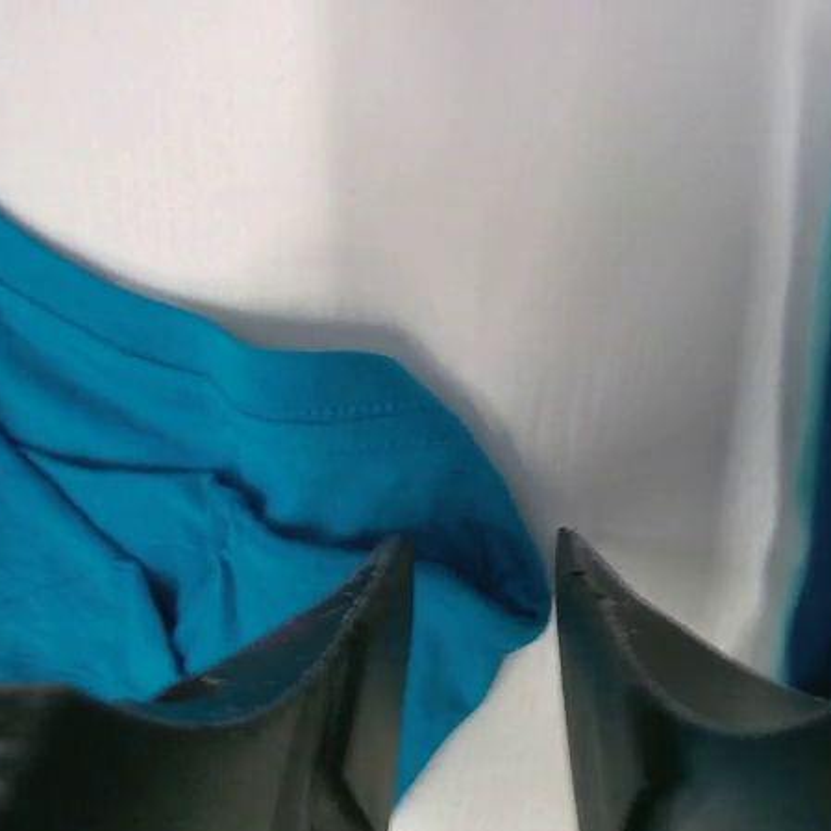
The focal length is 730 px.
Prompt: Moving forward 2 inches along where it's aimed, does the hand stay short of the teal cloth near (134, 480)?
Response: nope

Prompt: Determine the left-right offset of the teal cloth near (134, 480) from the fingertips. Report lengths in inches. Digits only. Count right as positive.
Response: -3.4

